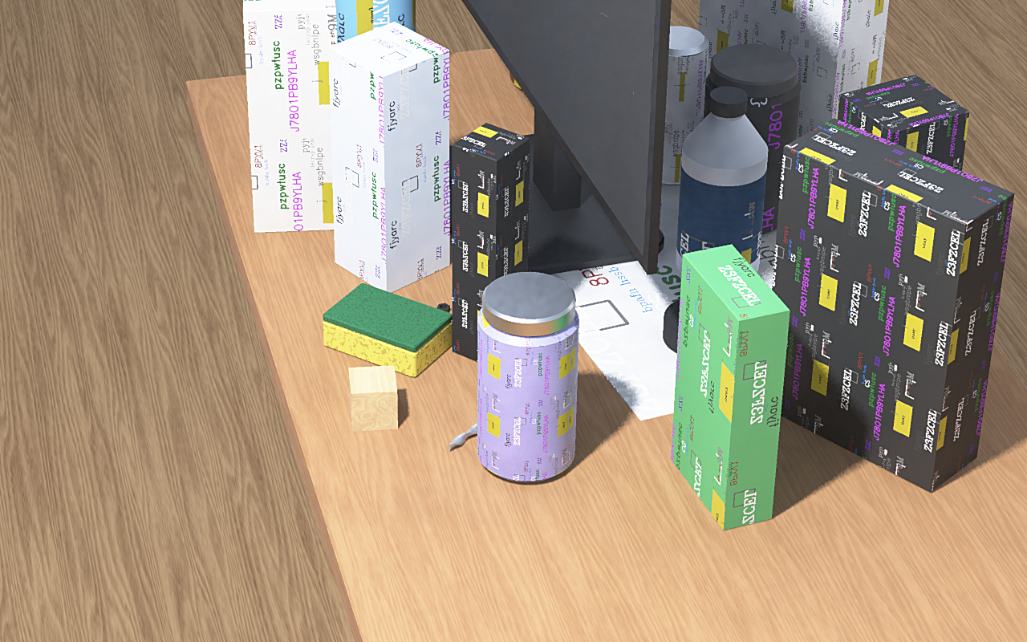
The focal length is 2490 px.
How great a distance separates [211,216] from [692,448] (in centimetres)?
172.9

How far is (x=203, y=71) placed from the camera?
3.79 meters

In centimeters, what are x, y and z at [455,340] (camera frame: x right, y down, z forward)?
(-4.6, 1.6, 196.2)

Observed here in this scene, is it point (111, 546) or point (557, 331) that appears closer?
point (557, 331)

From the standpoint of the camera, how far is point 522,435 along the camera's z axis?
1.80 m

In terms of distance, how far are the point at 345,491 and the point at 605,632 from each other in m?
0.24

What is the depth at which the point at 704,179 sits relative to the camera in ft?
6.59

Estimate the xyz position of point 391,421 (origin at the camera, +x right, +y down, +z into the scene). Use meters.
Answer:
(-0.092, 0.076, 1.878)

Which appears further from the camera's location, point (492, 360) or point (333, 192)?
point (333, 192)

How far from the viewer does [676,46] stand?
2125mm

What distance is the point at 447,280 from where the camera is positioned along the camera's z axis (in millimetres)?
2060

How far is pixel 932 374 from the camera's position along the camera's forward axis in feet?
5.82

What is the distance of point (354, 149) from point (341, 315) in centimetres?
13.9

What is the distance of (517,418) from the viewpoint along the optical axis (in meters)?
1.79

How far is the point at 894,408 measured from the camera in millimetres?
1814

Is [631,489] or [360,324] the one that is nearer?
[631,489]

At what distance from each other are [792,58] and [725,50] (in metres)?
0.06
